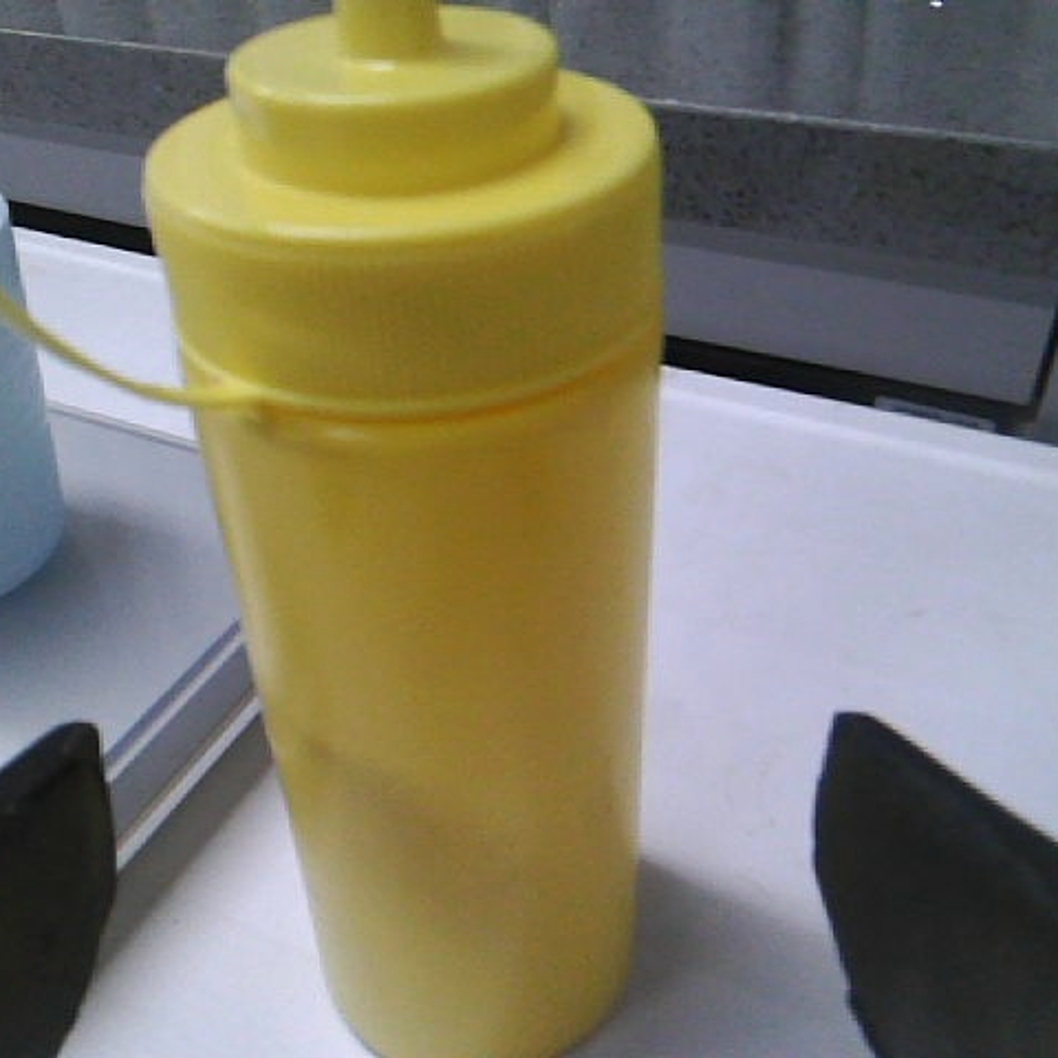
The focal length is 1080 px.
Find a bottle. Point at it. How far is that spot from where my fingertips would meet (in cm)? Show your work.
Where the fingertips would meet: at (490, 801), depth: about 11.7 cm
Bottle: at (408, 225), depth: about 10.8 cm
Ahead = object depth - fingertip depth = 10.8 - 11.7 = -0.9 cm
Right of the fingertips: about -0.8 cm
Down from the fingertips: about -5.9 cm
Distance = sqrt(ahead^2 + right^2 + down^2) = sqrt((-0.9)^2 + (-0.8)^2 + (-5.9)^2) = 6.0 cm
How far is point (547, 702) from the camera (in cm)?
14.4
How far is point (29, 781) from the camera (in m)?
0.097
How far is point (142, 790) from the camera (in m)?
0.226
